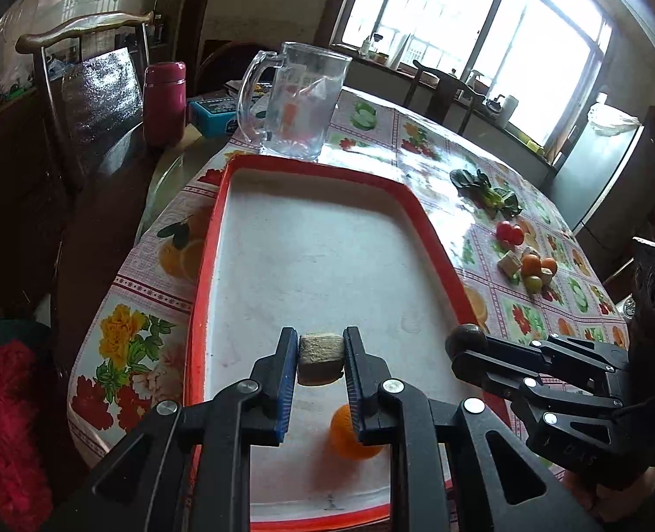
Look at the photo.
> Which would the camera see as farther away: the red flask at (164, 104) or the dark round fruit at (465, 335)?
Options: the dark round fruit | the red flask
the red flask
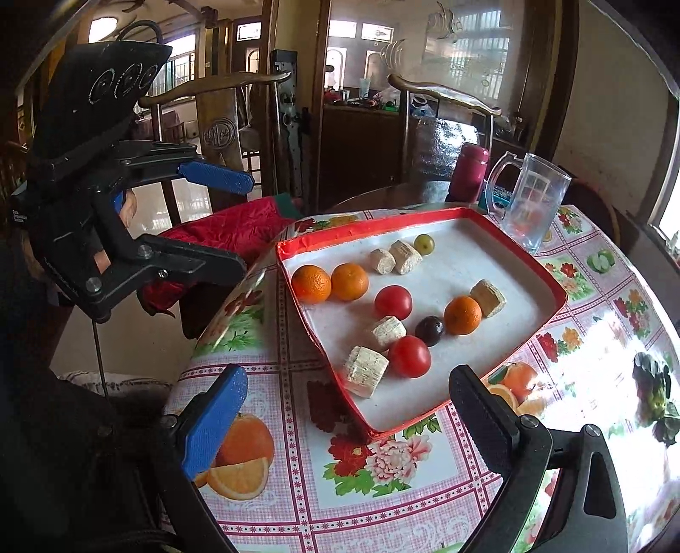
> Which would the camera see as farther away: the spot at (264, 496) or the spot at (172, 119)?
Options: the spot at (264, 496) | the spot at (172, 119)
the spot at (172, 119)
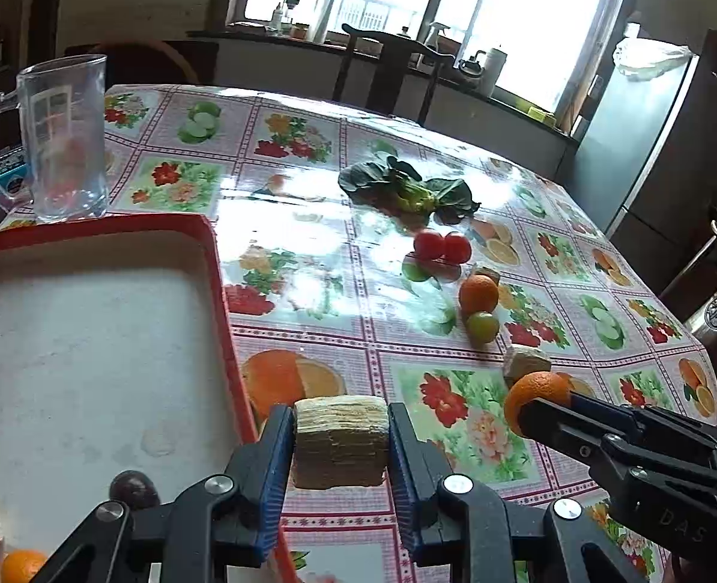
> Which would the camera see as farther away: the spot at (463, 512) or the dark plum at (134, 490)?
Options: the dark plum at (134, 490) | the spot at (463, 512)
the dark plum at (134, 490)
